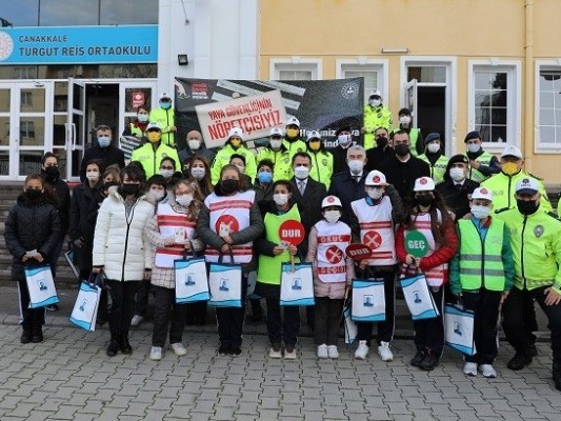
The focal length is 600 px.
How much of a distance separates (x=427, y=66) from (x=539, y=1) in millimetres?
2785

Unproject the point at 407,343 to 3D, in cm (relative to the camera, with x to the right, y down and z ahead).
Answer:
(151, 158, 715)

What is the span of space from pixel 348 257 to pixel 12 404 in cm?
352

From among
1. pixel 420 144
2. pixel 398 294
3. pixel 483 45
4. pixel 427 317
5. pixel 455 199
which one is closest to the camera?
pixel 427 317

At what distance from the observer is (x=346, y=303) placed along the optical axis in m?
6.68

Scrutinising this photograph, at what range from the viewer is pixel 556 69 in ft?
45.6

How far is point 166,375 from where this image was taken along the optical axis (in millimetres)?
5847

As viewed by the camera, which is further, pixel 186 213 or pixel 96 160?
pixel 96 160

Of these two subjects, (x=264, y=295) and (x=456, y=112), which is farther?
(x=456, y=112)

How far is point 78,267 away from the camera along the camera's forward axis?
8.10m

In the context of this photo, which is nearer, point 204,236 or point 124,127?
point 204,236

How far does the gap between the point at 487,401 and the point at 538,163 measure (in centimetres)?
968

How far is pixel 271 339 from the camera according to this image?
21.6ft

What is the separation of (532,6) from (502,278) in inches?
383

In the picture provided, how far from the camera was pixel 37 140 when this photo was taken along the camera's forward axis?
1572cm

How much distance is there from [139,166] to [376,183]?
271 centimetres

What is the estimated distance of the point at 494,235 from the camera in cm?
596

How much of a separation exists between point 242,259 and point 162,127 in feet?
16.2

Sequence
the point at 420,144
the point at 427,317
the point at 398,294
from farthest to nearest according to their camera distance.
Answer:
the point at 420,144 → the point at 398,294 → the point at 427,317

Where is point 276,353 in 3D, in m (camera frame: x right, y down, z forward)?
(-0.05, 1.55, 6.52)

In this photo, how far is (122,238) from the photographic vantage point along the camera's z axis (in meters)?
6.44

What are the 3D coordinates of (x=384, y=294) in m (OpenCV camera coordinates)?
(1.12, 0.90, 6.47)

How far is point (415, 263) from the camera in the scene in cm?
625
